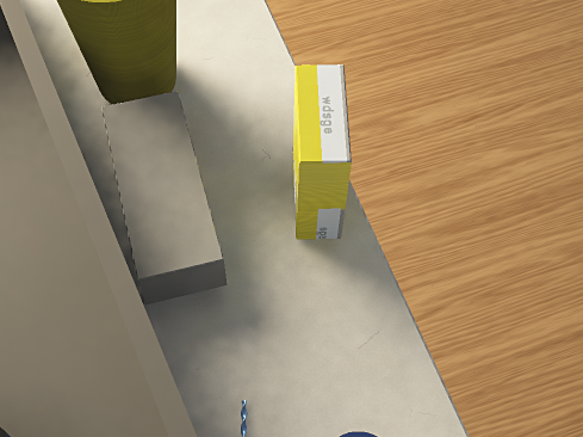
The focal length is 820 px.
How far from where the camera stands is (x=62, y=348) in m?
0.469

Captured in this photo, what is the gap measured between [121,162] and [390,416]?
0.219 m

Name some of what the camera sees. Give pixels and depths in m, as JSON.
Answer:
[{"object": "box", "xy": [321, 151], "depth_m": 0.441}, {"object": "block", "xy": [163, 198], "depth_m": 0.485}, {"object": "cup", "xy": [121, 26], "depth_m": 0.480}]

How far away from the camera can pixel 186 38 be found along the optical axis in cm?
59.4

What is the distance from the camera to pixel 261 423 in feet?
1.481

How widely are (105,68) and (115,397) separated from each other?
0.679 ft

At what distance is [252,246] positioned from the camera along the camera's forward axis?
508 mm

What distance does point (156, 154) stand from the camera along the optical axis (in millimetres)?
501

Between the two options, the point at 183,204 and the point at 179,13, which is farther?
the point at 179,13

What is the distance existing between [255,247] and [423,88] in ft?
4.013

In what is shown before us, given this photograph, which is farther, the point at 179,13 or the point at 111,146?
the point at 179,13

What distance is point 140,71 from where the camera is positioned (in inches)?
20.57

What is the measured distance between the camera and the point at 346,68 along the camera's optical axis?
1.687 m

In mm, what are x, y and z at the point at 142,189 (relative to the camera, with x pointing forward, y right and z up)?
(488, -89, 17)

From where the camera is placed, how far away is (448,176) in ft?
5.107

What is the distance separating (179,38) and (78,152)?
175 millimetres

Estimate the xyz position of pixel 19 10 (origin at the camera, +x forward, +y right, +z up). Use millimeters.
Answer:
(505, -168, 129)
